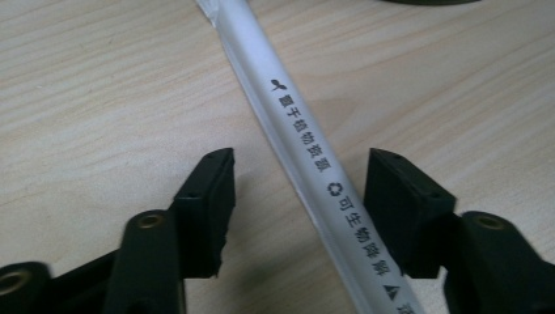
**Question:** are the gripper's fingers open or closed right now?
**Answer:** the gripper is open, with a gap between its two fingers.

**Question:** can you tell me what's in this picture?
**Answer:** a long, thin white wrapper with dark printing lies on a light wood-look surface between two black gripper fingers, with part of a dark object at the top edge.

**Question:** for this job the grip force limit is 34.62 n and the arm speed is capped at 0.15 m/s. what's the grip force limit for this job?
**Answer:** 34.62 n

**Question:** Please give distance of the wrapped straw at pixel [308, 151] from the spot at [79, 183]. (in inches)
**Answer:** 4

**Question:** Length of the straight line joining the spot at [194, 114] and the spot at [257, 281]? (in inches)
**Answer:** 3

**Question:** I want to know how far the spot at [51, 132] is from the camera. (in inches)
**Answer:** 5

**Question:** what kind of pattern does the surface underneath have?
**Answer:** it has a light wood grain pattern.

